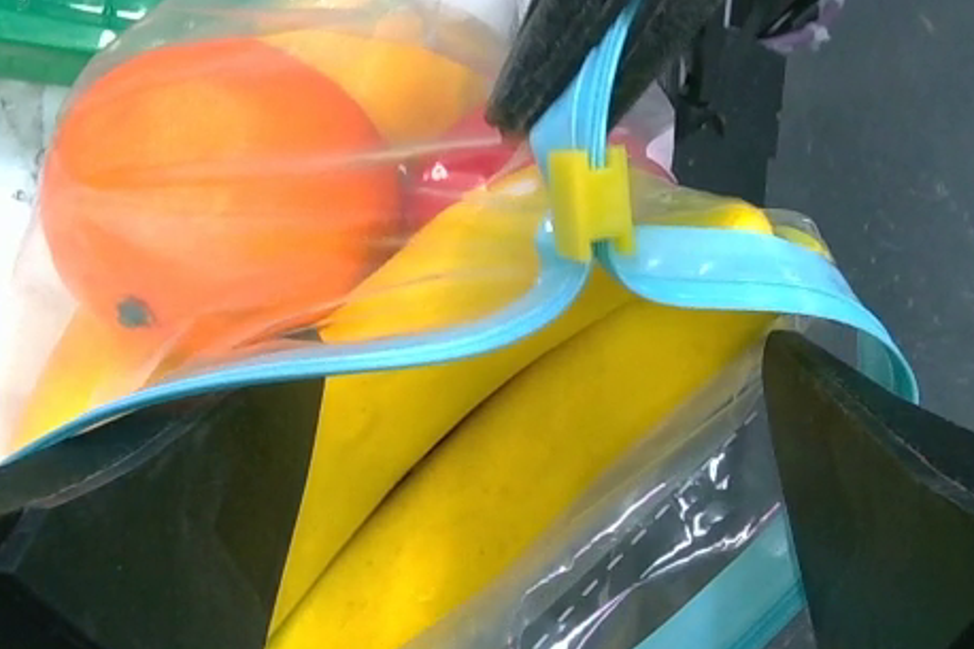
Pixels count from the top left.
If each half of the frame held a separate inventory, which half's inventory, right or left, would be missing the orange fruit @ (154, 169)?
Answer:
right
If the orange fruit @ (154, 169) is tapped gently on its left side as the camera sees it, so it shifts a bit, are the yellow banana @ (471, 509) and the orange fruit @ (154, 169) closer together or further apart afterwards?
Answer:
closer together
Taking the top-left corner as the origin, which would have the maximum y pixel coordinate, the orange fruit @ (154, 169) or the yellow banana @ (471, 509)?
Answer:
the yellow banana
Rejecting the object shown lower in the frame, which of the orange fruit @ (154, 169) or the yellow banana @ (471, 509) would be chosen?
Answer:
the orange fruit
